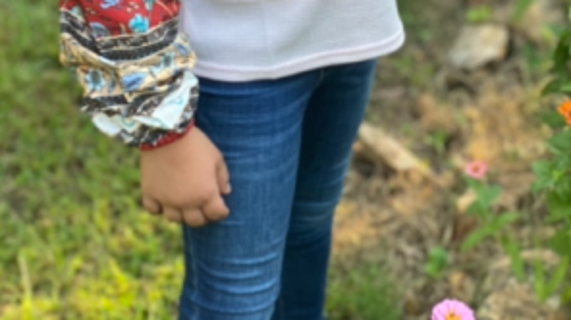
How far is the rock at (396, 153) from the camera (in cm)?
246.5
